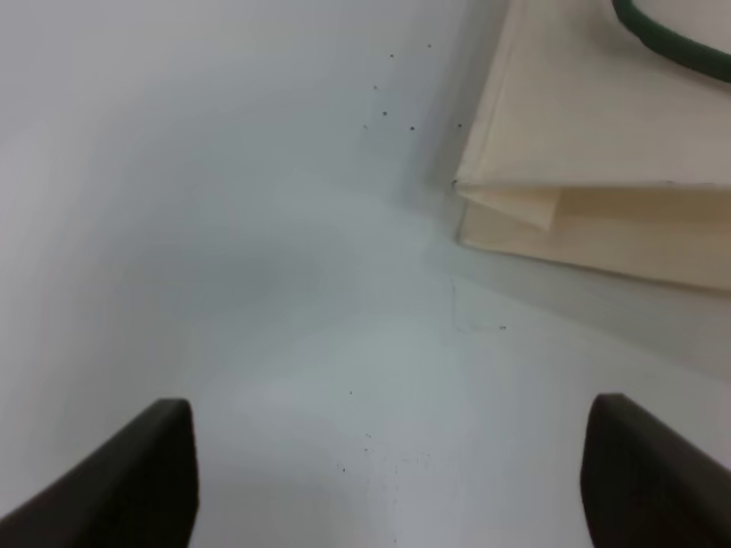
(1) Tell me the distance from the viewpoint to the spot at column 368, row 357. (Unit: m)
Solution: 0.405 m
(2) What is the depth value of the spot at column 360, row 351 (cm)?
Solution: 40.8 cm
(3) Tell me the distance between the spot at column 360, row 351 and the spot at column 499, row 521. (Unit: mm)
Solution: 119 mm
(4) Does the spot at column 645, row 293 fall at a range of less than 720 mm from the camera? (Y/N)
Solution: Y
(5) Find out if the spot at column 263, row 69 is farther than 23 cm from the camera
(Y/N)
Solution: Y
